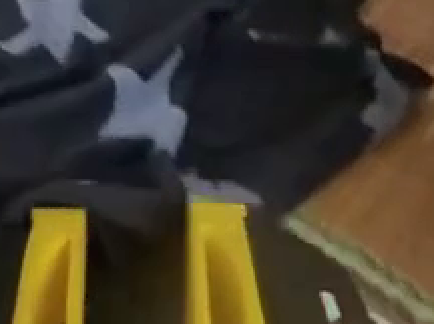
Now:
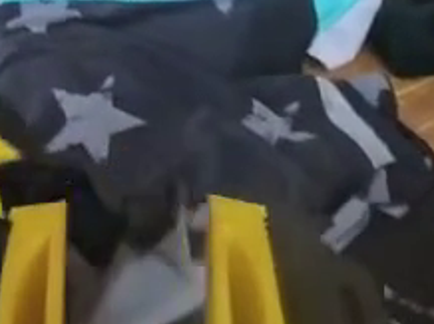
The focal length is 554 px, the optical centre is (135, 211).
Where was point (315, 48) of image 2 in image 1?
out of view
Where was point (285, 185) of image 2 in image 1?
out of view
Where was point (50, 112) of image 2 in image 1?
out of view
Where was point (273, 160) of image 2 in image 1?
out of view
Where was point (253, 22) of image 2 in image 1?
out of view
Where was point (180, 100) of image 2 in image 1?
out of view
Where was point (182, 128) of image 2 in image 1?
out of view
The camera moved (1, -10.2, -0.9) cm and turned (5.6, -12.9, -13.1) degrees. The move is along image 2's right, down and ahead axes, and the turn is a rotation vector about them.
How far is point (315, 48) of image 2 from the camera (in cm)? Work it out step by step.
Same point in image 1: out of view, so can't triangulate
Depth ≈ 55.6 cm
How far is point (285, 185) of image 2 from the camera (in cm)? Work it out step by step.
Same point in image 1: out of view, so can't triangulate
Depth ≈ 38.6 cm
